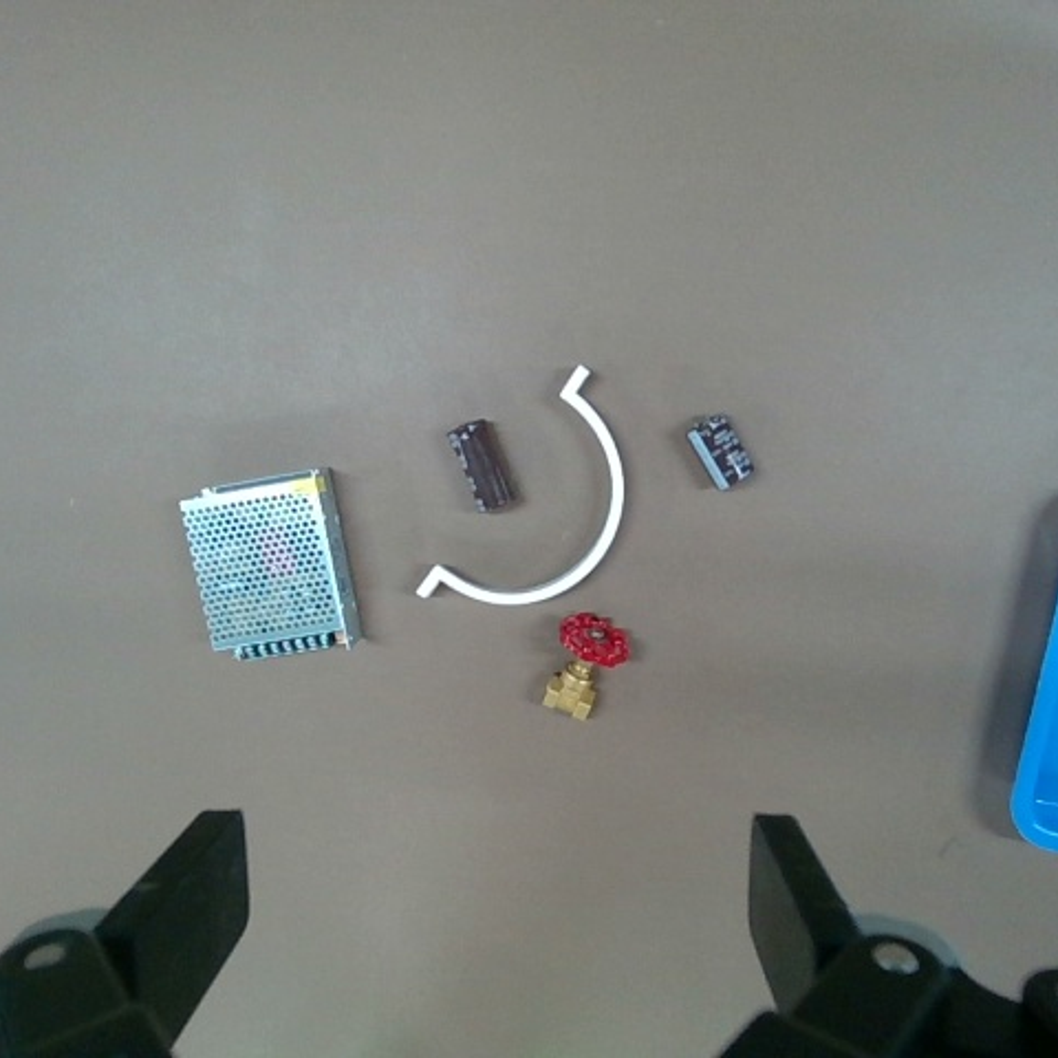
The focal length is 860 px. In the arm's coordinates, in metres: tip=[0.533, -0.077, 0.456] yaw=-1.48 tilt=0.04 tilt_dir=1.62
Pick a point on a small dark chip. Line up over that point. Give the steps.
Small dark chip: pixel (472, 441)
Going straight down, the gripper lands at: (562, 568)
Error right in the image ≈ -0.059 m
Error up in the image ≈ 0.093 m
Image right, in the arm's axes = (cos(yaw), sin(yaw)) = (cos(-1.48), sin(-1.48)) = (0.091, -0.996)
Image up, in the arm's axes = (-sin(yaw), cos(yaw)) = (0.996, 0.091)
Move = error right × image right + error up × image up = -0.059 × (0.091, -0.996) + 0.093 × (0.996, 0.091) = (0.087, 0.067) m
Target = tip + move = (0.533, -0.077) + (0.087, 0.067) = (0.620, -0.010) m
Length of the move = √(0.087² + 0.067²) = 0.110 m
Lined up to begin with (within 0.02 m)? 0.110 ≥ 0.02, so no
